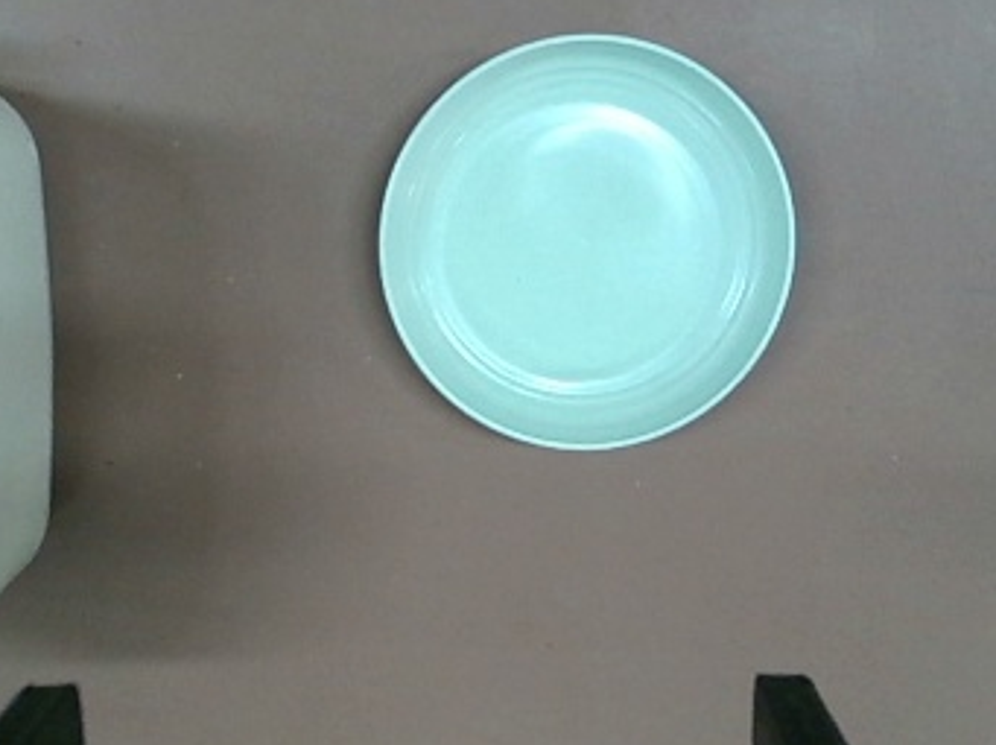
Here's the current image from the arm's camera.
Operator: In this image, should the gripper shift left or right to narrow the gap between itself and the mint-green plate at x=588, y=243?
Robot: right
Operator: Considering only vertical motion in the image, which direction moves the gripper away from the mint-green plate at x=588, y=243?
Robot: down
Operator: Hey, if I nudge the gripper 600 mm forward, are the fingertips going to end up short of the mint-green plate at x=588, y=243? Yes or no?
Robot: No.
